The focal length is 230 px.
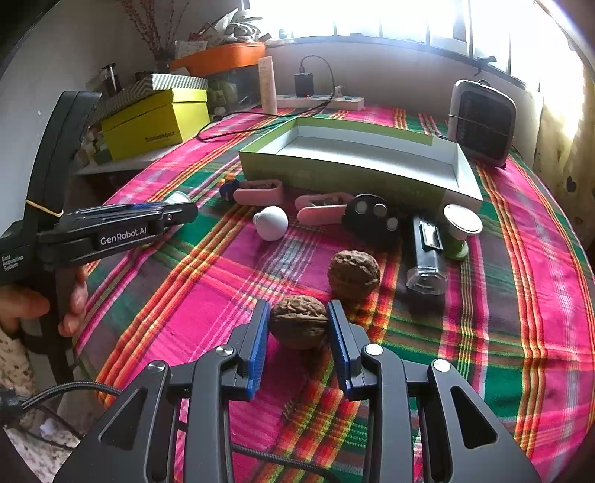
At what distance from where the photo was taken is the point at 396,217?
16.0cm

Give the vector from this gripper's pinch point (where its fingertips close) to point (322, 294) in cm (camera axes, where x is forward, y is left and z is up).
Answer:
(1.2, -1.6, 0.8)

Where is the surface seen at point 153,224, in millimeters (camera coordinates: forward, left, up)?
(120, 87, 15)

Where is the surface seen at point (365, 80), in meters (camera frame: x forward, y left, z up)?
(0.512, -0.204, 0.491)

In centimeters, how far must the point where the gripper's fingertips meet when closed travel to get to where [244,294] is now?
4.0

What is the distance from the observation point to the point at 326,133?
30.7 centimetres

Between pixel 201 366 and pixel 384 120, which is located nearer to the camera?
pixel 201 366

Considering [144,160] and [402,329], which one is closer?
[402,329]

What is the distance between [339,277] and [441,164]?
24.8cm

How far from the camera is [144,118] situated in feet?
1.201

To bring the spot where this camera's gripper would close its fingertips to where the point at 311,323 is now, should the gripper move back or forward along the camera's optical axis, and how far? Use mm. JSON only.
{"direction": "back", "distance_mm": 24}

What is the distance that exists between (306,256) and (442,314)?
103 mm

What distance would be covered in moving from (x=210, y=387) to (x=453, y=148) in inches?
13.52

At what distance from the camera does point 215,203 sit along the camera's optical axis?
0.224 metres

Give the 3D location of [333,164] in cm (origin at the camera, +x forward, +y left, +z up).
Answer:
(18.9, -3.3, 7.4)

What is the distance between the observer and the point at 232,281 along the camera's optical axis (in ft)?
0.505

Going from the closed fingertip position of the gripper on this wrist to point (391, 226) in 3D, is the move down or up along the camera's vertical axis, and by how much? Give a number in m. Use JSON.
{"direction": "up", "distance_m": 0.053}

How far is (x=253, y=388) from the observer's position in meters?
0.067

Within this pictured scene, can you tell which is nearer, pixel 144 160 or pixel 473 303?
pixel 473 303

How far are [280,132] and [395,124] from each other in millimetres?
261

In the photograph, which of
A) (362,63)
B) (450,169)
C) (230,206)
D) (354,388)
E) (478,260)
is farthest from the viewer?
(362,63)

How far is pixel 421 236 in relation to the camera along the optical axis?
0.459 ft

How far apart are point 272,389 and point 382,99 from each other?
0.718 m

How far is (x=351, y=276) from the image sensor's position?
4.83 inches

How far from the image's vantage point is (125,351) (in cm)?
11.7

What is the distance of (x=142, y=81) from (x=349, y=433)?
22.47 inches

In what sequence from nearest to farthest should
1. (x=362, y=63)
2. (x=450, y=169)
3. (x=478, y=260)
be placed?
(x=478, y=260), (x=450, y=169), (x=362, y=63)
